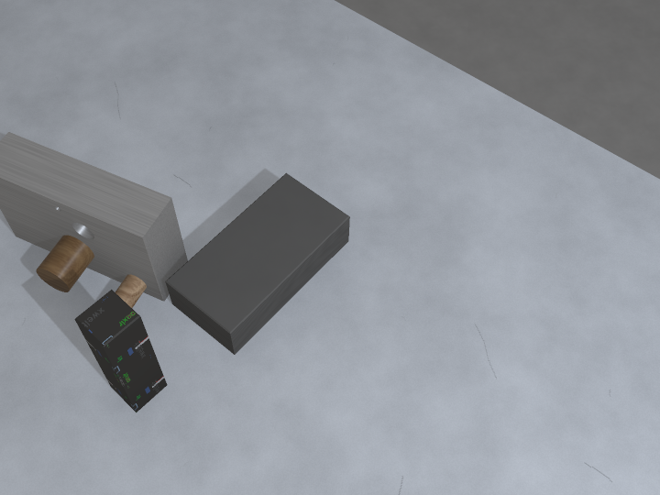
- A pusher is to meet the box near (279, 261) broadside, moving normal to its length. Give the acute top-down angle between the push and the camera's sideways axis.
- 39 deg
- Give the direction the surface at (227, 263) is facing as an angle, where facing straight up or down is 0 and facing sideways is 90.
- 0 deg
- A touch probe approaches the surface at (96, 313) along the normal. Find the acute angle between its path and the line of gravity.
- 0 deg
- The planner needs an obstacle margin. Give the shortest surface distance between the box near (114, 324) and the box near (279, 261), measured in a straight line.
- 0.04 meters
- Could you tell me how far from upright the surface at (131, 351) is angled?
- 0 deg
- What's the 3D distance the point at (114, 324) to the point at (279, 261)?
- 0.13 meters
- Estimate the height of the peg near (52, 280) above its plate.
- 0.03 meters
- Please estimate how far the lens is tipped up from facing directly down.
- 33 deg
